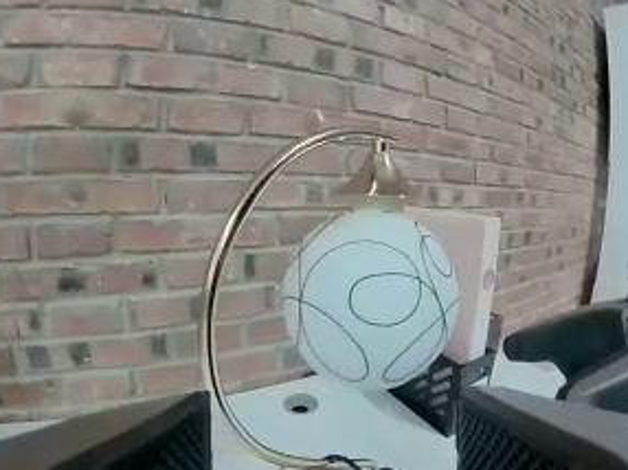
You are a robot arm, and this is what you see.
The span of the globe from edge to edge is 4.5 inches.
